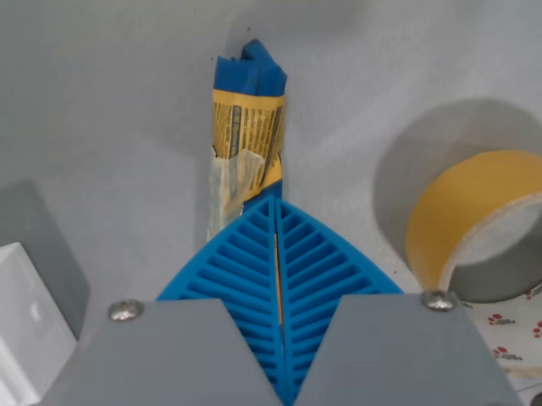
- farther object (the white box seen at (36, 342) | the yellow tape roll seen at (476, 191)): the white box
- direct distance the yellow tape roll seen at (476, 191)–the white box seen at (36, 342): 20.8 centimetres
